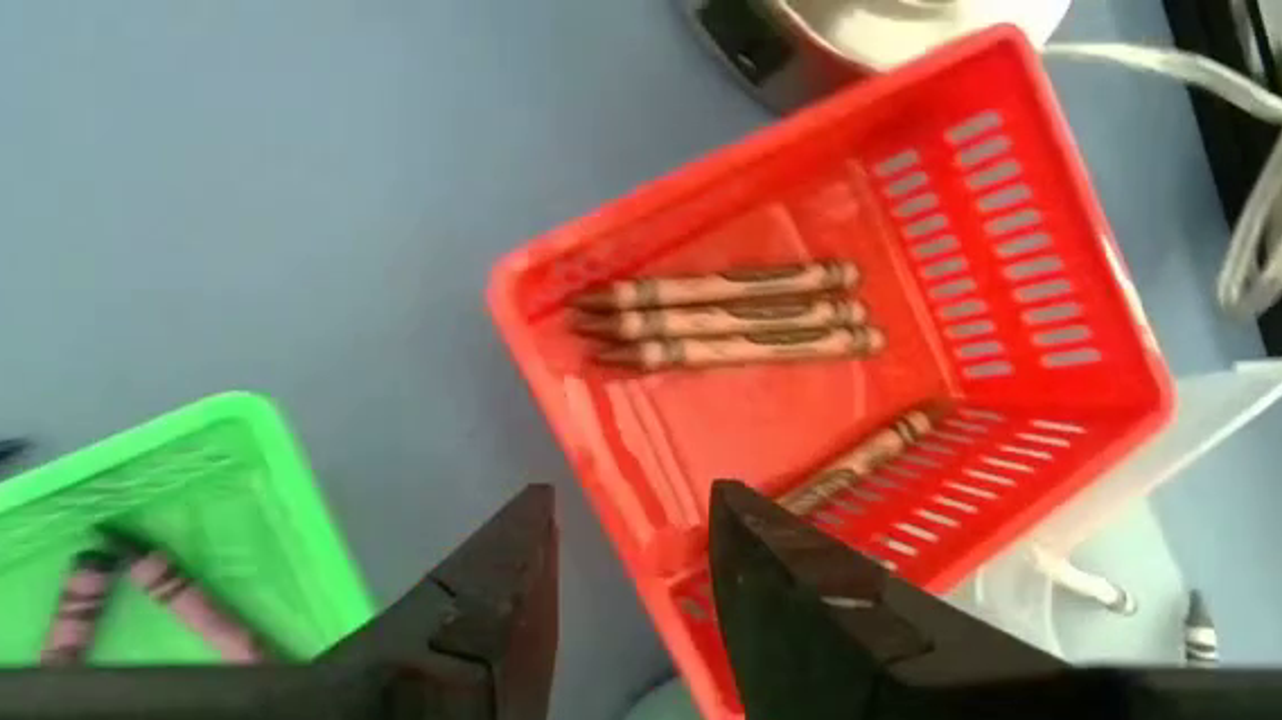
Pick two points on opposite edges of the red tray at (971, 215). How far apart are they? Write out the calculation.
Actual size ≈ 11.5 cm
Edges: (742, 140), (972, 575)
Apparent size = √((972 − 742)² + (575 − 140)²) = 492 px
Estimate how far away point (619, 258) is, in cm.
18.2
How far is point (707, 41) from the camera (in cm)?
21.3
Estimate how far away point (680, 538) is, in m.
0.211
